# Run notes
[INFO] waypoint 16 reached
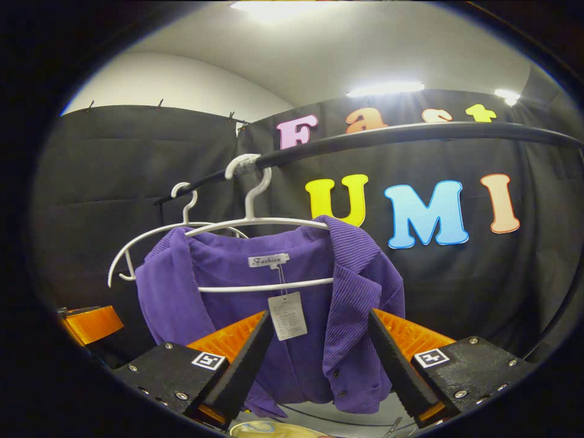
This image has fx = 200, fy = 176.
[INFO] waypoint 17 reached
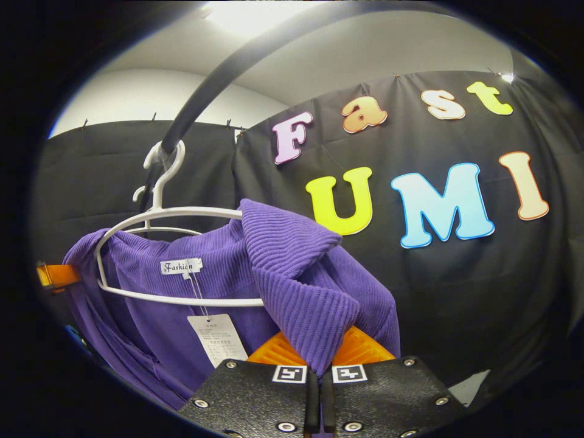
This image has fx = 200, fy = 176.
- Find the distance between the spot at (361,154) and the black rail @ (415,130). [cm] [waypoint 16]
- around 86.4 centimetres
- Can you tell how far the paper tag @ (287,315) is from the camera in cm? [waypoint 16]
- around 25.9 centimetres
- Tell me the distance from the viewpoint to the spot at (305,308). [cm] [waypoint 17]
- around 10.3 centimetres
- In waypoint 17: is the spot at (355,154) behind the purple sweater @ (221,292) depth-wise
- yes
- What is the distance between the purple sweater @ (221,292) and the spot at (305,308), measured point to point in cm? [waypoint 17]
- around 9.9 centimetres
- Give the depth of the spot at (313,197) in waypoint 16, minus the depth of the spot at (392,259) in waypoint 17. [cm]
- 36.2 centimetres
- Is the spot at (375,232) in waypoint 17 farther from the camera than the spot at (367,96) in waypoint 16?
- no
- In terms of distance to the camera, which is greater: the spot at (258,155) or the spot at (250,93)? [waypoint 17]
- the spot at (250,93)
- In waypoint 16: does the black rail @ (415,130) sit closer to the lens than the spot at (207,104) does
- yes
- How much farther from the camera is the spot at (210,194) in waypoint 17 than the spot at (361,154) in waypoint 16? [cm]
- 42.9 centimetres
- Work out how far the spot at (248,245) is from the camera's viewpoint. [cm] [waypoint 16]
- around 26.9 centimetres
